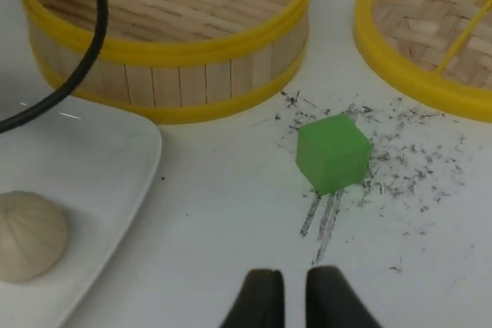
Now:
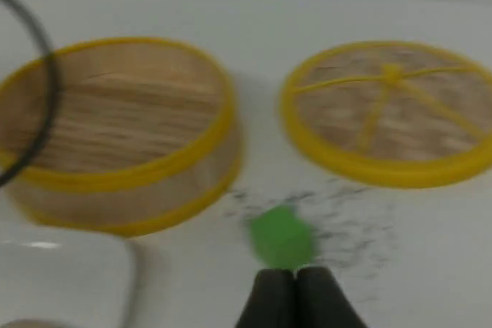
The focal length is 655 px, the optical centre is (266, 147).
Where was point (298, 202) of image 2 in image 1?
[357, 117]
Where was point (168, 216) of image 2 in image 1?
[208, 108]
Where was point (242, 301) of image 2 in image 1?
[276, 215]
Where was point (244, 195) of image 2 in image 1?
[298, 99]
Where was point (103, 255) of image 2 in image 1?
[128, 137]
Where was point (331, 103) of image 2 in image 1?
[414, 13]
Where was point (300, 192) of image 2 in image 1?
[361, 107]
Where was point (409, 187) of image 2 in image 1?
[490, 123]
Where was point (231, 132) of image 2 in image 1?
[295, 25]
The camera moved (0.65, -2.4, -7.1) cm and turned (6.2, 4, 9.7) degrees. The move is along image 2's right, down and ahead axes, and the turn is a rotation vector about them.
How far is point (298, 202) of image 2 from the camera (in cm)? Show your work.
Match in image 1: (357, 117)
Lens distortion: small
With the camera's turn undone = (357, 117) rotated by (-6.2, -4, -9.7) degrees = (311, 177)
Parallax in y = 177 − 202 = -25 px
Pixels from centre = 177 − 147 = 30 px
Depth = (focal length × move down − pixels from centre × move ahead) ÷ parallax = (655 × (-2.4) − 30 × (-7.1)) ÷ (-25) = (-1572 − (-213)) ÷ (-25) = -1359 ÷ (-25) = 54.4 cm
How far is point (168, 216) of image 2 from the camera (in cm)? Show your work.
Match in image 1: (208, 108)
Lens distortion: small
With the camera's turn undone = (208, 108) rotated by (-6.2, -4, -9.7) degrees = (162, 193)
Parallax in y = 193 − 216 = -23 px
Pixels from centre = 193 − 147 = 46 px
Depth = (focal length × move down − pixels from centre × move ahead) ÷ parallax = (655 × (-2.4) − 46 × (-7.1)) ÷ (-23) = (-1572 − (-326.6)) ÷ (-23) = -1245.4 ÷ (-23) = 54.1 cm
